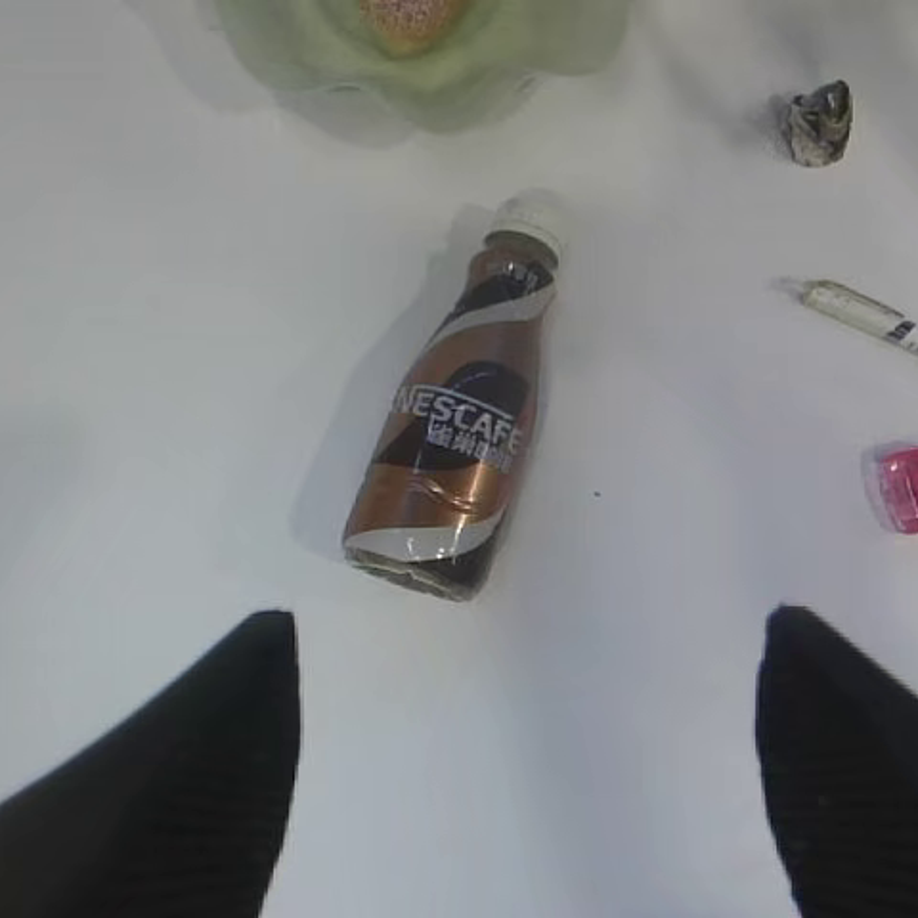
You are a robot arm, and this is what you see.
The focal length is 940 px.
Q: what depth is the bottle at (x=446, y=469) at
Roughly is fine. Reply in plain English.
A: About 14 inches from the camera.
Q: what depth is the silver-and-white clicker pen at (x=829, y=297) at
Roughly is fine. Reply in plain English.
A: About 17 inches from the camera.
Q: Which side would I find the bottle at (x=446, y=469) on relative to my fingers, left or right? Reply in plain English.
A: Easy: left.
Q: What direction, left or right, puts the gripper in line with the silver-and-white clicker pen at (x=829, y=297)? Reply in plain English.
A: Going by the photo, right.
